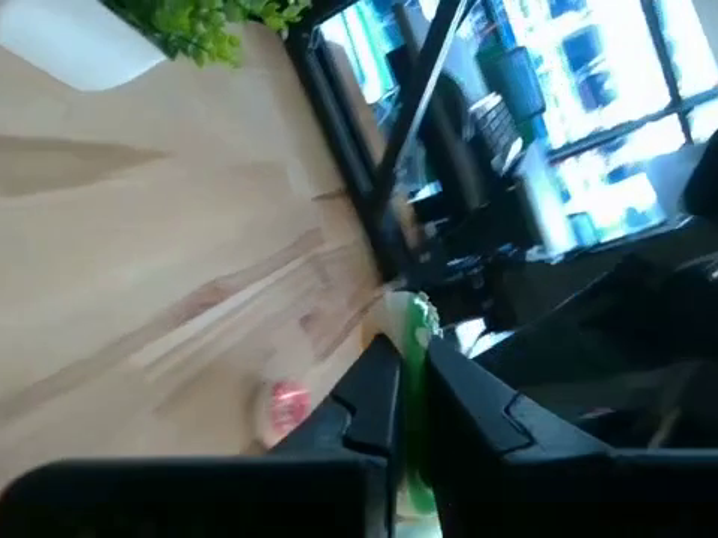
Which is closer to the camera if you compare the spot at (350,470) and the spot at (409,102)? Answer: The spot at (350,470) is closer to the camera.
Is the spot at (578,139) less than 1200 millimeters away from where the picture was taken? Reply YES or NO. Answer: NO
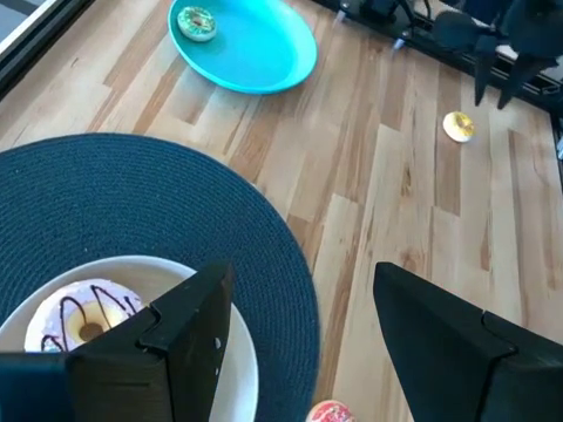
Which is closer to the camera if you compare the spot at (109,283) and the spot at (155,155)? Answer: The spot at (109,283) is closer to the camera.
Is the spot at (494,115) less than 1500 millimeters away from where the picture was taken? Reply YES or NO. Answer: YES
